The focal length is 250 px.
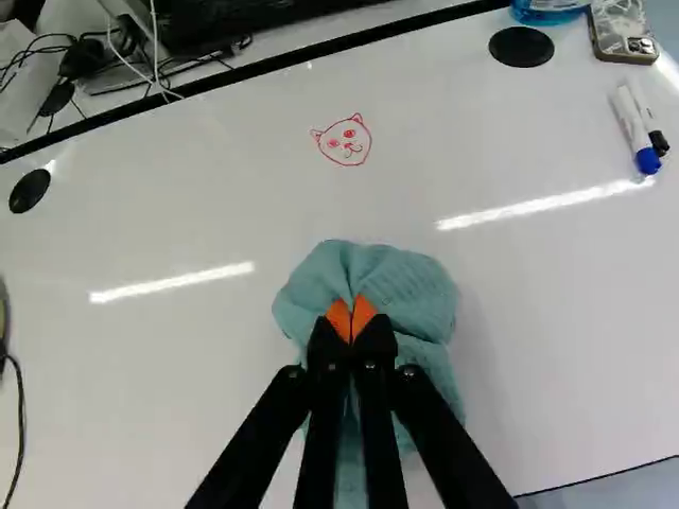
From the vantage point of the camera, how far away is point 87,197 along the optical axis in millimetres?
391

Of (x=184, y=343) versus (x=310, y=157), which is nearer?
(x=184, y=343)

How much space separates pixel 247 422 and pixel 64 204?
1.754 ft

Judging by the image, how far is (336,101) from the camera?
37.9 centimetres

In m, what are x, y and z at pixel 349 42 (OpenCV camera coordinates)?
(0.001, -0.373, 0.421)

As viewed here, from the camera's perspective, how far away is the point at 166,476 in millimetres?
249

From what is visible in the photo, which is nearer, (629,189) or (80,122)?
(629,189)

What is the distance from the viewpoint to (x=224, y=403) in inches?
10.39

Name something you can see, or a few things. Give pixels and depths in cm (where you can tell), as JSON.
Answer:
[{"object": "green towel", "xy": [370, 276]}, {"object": "red cat drawing", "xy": [344, 139], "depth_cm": 35.4}]

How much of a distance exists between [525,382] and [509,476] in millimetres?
80

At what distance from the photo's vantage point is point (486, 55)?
1.203 feet

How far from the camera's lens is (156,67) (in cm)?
41.6

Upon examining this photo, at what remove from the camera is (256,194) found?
34.5 cm

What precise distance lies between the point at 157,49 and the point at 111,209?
0.987 ft

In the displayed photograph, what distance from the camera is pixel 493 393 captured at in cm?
23.4

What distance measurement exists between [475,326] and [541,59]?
39.1cm

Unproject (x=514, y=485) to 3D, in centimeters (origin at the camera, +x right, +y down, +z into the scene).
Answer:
(14.1, 18.8, 21.1)

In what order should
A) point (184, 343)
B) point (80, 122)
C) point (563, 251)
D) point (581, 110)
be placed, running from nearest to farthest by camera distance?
point (563, 251), point (184, 343), point (581, 110), point (80, 122)
